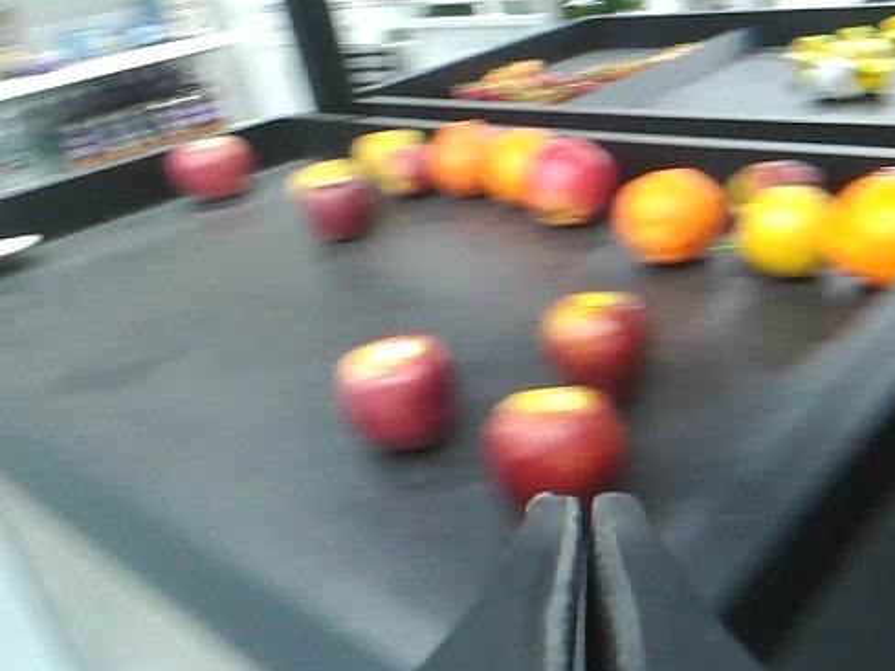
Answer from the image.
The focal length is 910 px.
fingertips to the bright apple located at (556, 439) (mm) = 397
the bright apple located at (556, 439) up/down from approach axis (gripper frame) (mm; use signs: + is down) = 168
